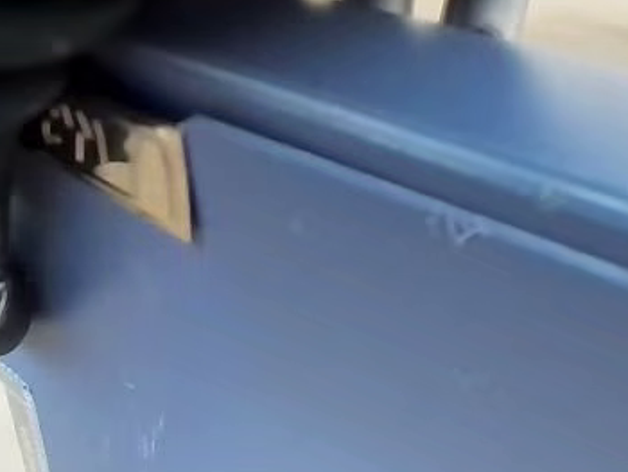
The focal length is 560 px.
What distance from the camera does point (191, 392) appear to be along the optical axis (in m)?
0.095

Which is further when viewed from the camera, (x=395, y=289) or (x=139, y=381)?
(x=139, y=381)

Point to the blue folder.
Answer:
(462,365)

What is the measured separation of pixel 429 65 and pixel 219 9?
32 millimetres

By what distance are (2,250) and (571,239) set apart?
0.081 meters

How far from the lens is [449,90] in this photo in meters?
0.068

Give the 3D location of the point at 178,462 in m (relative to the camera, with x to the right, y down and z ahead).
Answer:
(-0.025, 0.042, 0.106)

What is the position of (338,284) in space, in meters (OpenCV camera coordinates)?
(0.003, 0.006, 0.071)

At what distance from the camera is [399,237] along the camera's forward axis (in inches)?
2.55

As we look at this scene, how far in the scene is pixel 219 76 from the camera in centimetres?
6.8

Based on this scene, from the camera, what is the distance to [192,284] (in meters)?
0.083

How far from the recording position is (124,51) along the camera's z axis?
0.235 ft

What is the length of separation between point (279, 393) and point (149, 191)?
35 mm

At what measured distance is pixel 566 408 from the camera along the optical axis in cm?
6.7

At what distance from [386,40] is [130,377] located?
7.3 centimetres

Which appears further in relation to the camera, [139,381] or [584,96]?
[139,381]

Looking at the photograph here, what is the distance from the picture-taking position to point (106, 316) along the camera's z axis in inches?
3.77
